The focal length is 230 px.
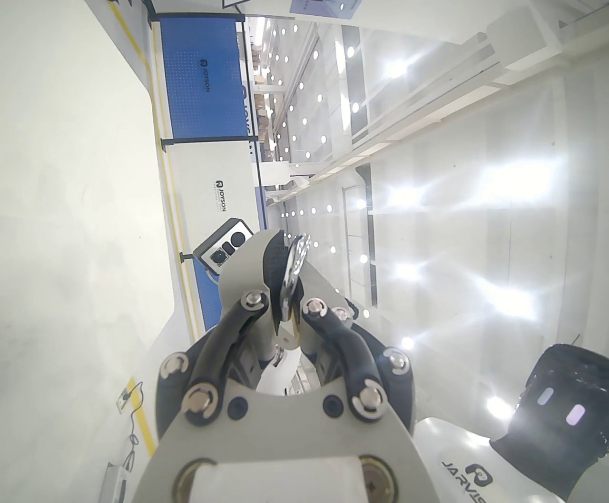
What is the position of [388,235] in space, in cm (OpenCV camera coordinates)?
(230.7, -39.3, 559.4)

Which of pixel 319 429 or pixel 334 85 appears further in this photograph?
pixel 334 85

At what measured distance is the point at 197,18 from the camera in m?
2.506

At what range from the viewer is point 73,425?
22.5 centimetres

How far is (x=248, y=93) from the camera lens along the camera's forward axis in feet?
9.247

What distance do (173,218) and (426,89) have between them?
186.92 inches

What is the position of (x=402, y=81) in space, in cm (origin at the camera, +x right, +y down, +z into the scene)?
(203.5, -321.7, 414.7)

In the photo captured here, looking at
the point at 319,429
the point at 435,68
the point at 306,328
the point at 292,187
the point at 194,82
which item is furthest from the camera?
the point at 292,187

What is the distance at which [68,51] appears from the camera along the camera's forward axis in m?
0.255

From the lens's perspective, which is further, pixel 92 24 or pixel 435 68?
pixel 435 68

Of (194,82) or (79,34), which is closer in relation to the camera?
(79,34)

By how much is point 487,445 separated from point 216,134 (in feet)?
10.796

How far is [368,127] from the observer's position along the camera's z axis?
497.2 centimetres

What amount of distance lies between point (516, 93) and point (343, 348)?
563.4 cm

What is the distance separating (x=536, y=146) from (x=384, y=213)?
292.8cm

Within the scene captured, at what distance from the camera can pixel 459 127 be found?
13.379ft

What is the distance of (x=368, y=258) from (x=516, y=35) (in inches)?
188.53

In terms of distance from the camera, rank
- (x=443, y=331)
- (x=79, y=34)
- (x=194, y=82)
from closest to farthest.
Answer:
(x=79, y=34) < (x=194, y=82) < (x=443, y=331)

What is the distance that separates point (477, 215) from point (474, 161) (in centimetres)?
98.5

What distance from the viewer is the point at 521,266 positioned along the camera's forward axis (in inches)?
149.15

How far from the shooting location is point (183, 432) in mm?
55

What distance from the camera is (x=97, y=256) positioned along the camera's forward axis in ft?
1.024

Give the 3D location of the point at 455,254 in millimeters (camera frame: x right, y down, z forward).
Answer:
(3215, 63, 4475)
